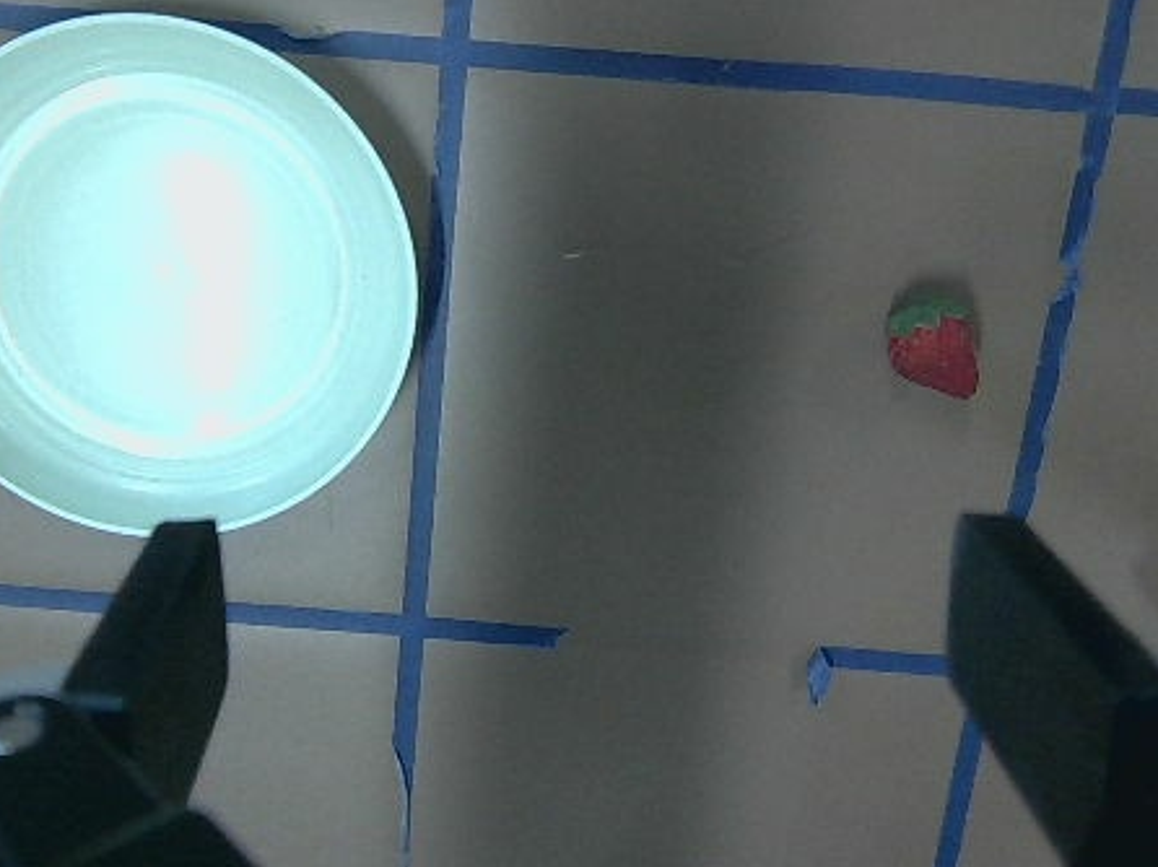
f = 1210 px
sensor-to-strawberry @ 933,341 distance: 437 millimetres.
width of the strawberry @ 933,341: 30 millimetres.
